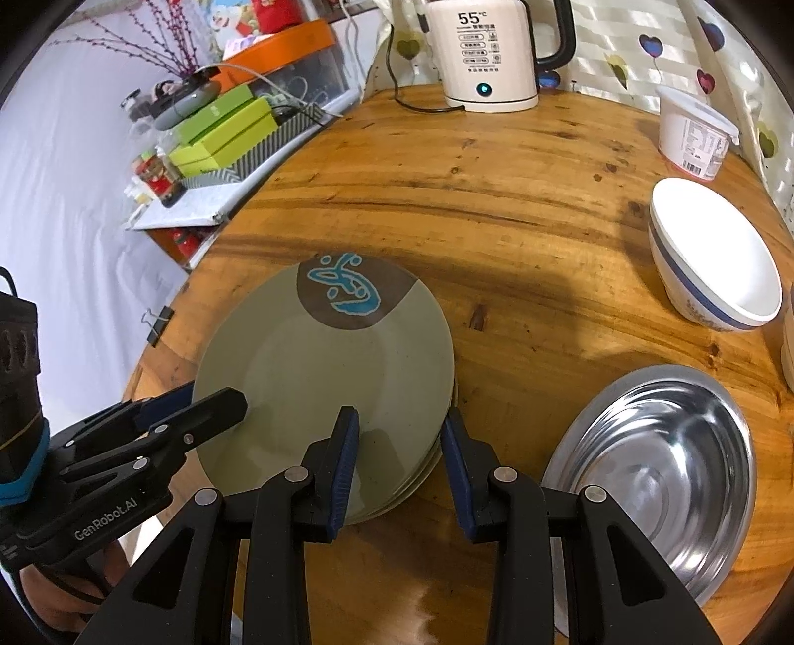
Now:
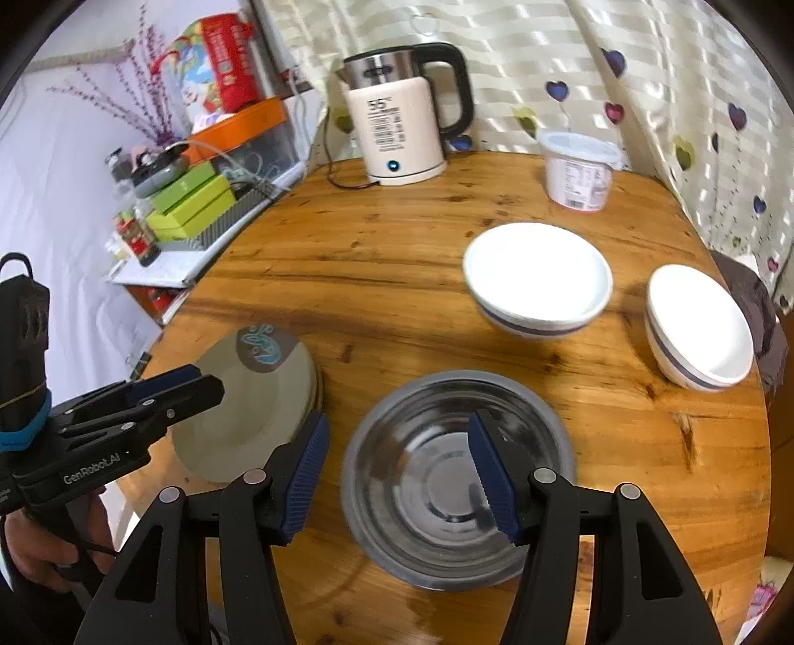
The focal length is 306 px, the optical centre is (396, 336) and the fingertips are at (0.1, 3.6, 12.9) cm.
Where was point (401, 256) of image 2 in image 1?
[522, 191]
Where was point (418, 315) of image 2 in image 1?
[567, 271]
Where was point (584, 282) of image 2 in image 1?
[745, 266]
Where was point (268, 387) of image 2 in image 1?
[361, 350]
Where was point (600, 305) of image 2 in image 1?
[777, 302]
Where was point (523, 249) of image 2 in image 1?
[699, 213]
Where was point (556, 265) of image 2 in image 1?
[720, 239]
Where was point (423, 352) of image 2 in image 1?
[585, 324]
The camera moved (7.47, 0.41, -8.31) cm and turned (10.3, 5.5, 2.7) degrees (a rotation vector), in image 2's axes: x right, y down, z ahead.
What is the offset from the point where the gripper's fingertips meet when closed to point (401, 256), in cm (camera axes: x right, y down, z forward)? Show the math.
Match in image 1: (522, 191)
Lens distortion: too large to triangulate
Depth ≈ 33.5 cm
Right of the camera ≈ 0.6 cm
Down from the camera ≈ -9.0 cm
From the fingertips = (right, down, depth) − fingertips = (0.6, -9.0, 33.5) − (0.1, 3.6, 12.9) = (0.5, -12.6, 20.6) cm
Between the fingers? no
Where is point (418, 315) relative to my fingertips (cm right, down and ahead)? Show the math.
Match in image 1: (567, 271)
Lens distortion: too large to triangulate
Depth ≈ 27.5 cm
Right of the camera = (x − centre x) × depth ÷ focal length = (418 − 396) × 27.5 ÷ 306 = 2.0 cm
Down from the camera = (y − centre y) × depth ÷ focal length = (315 − 336) × 27.5 ÷ 306 = -1.9 cm
From the fingertips = (right, down, depth) − fingertips = (2.0, -1.9, 27.5) − (0.1, 3.6, 12.9) = (1.9, -5.5, 14.6) cm
Between the fingers? no
